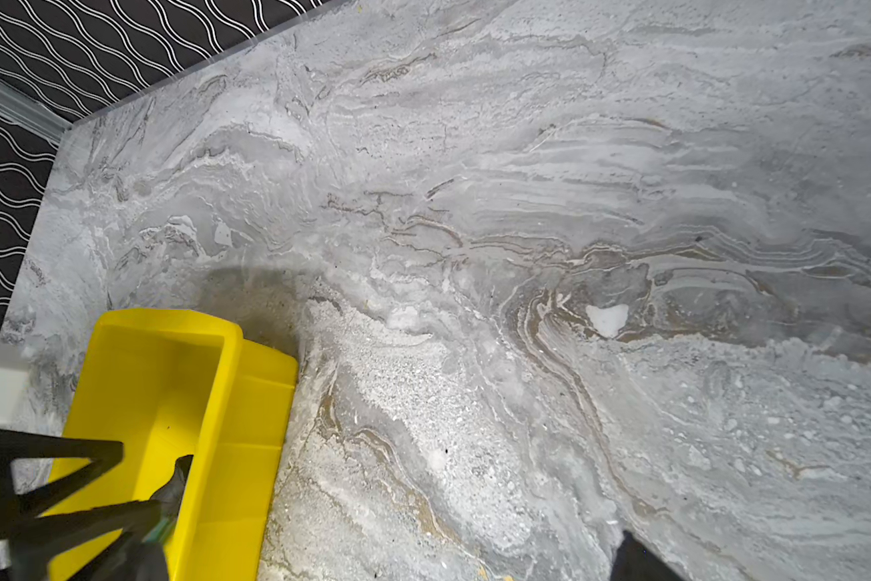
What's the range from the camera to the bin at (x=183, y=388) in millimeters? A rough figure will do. 414 mm
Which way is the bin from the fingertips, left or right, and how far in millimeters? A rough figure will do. 189 mm left
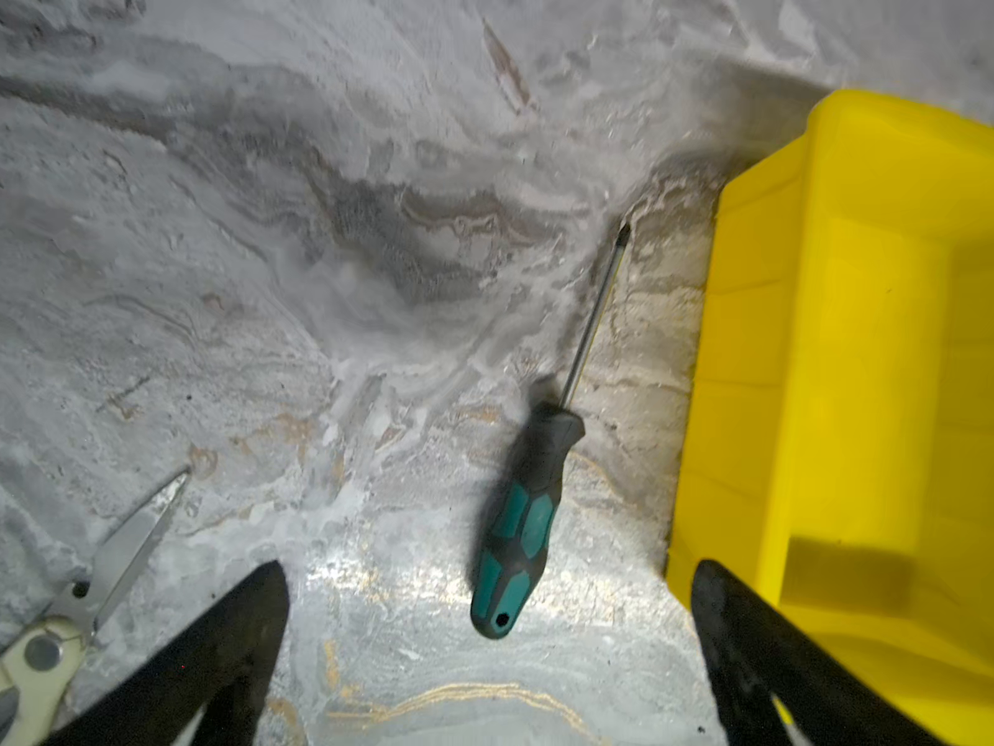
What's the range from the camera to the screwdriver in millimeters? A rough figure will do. 192 mm
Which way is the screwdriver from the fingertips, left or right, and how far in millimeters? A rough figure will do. 9 mm right
